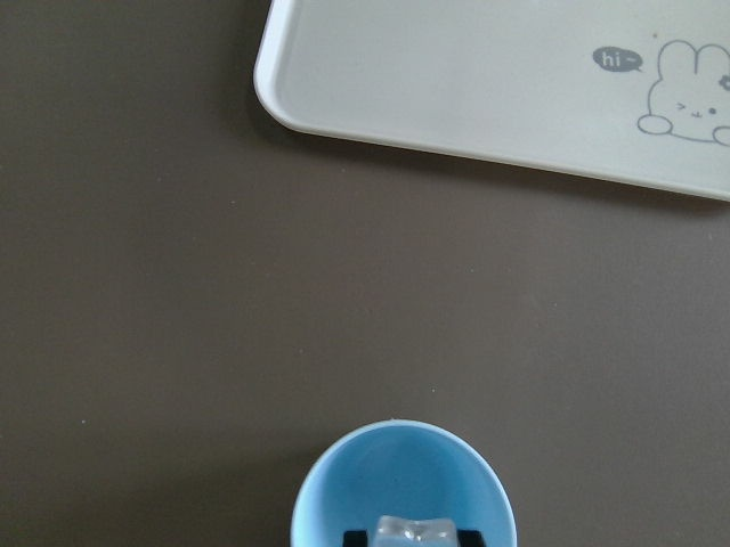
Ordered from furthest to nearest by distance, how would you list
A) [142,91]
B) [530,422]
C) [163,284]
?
[142,91]
[163,284]
[530,422]

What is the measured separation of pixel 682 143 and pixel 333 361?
8.91 inches

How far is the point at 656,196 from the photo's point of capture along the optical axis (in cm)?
28.7

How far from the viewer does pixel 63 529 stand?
260mm

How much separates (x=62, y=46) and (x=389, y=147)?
8.24 inches

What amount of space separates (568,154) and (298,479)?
225 millimetres

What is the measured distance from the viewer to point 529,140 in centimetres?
29.4

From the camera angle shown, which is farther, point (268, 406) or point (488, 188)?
point (488, 188)

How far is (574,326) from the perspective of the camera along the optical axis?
0.274 meters

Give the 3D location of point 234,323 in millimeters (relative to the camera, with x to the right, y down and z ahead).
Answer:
(-70, 27, 279)

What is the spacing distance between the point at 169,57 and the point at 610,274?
0.920 ft

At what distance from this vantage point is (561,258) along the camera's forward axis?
0.923 feet

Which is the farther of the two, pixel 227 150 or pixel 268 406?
pixel 227 150

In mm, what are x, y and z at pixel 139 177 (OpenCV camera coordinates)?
(-128, -54, 299)

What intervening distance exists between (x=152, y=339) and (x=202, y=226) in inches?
2.60

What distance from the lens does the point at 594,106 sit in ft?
0.977

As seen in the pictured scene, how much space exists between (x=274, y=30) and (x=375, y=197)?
0.118 metres

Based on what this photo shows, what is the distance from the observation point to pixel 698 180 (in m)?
0.287

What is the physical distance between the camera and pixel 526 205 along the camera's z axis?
288 millimetres

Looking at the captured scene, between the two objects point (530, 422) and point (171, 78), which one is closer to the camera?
point (530, 422)

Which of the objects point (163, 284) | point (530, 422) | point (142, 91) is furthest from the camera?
point (142, 91)

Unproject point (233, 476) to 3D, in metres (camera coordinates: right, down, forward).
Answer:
(-0.066, 0.102, 0.263)

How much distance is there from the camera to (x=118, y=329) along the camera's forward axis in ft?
0.921
